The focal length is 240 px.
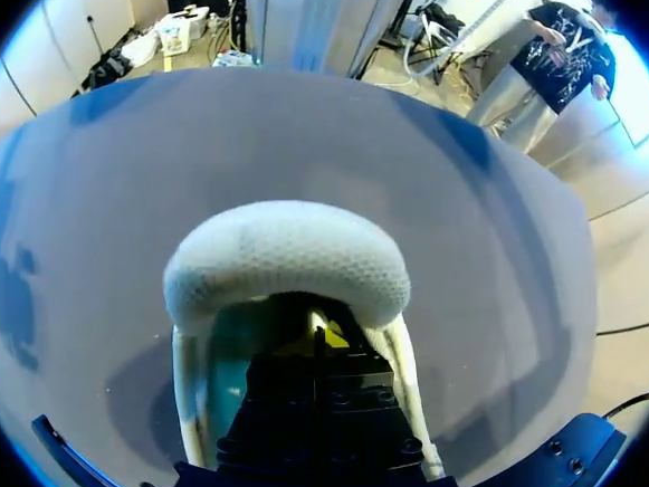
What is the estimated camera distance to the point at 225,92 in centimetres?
17.2

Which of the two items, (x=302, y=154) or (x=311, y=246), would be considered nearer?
(x=311, y=246)

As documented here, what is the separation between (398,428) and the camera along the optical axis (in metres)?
0.051

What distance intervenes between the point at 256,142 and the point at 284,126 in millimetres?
27

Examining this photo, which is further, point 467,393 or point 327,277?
point 467,393

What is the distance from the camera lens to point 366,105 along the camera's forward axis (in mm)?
199

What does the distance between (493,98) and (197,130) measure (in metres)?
1.430

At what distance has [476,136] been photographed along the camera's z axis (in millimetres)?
232

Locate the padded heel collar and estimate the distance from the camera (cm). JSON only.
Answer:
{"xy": [284, 259], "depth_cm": 5.8}

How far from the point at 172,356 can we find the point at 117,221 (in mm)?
106

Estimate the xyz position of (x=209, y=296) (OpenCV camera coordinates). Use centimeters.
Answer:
(-3.3, 1.5, 6.0)

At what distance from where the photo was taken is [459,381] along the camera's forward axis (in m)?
0.151

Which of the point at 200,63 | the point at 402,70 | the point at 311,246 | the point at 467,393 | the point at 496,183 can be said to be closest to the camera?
the point at 311,246

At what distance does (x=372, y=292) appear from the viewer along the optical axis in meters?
0.070

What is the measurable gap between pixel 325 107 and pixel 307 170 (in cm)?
7.2

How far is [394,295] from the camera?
7.5 cm

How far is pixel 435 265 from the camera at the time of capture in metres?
0.170

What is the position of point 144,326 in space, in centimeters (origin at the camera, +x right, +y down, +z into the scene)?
(-11.8, 5.6, 11.6)
